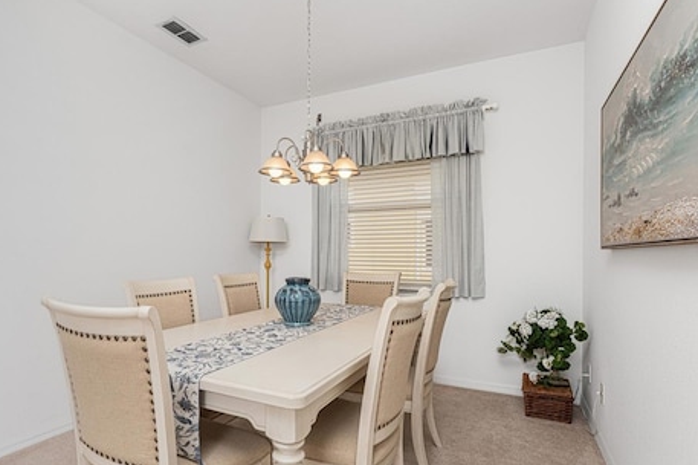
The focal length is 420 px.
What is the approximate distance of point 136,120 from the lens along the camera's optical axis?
2.87 m

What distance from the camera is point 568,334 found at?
2935 millimetres

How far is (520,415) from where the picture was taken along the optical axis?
2.89 meters

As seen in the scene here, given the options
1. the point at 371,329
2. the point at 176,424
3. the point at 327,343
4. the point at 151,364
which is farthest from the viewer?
the point at 371,329

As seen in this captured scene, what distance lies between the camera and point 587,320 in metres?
3.05

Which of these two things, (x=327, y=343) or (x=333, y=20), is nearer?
(x=327, y=343)

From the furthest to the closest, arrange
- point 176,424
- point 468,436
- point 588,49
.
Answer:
point 588,49 → point 468,436 → point 176,424

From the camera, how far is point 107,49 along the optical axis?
2667mm

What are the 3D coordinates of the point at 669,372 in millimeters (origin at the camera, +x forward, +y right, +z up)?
(1479, 1031, -462)

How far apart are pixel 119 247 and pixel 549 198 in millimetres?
3146

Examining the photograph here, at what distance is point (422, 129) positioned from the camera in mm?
3598

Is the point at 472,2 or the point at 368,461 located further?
the point at 472,2

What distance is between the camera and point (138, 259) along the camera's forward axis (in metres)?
2.83

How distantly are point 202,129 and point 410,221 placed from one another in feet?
6.48

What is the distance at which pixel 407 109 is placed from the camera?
378cm

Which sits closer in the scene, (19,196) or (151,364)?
(151,364)

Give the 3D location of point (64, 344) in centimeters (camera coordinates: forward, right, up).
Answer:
(107, -81, -32)

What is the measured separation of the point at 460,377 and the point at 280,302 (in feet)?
6.88

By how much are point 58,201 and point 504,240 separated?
10.4 feet

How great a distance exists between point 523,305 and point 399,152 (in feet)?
5.13

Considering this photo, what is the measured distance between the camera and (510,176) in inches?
136

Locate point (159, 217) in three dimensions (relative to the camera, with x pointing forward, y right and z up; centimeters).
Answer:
(303, -146, 11)

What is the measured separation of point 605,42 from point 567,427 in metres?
2.26
